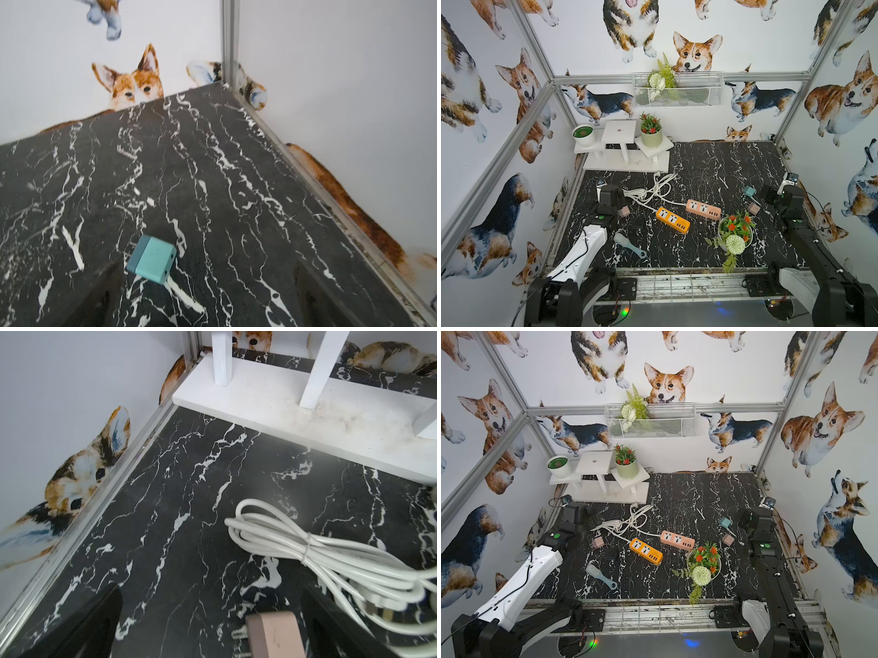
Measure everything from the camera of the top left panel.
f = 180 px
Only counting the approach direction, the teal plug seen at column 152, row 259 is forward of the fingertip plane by 89 mm.
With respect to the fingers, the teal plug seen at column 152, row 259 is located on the left.
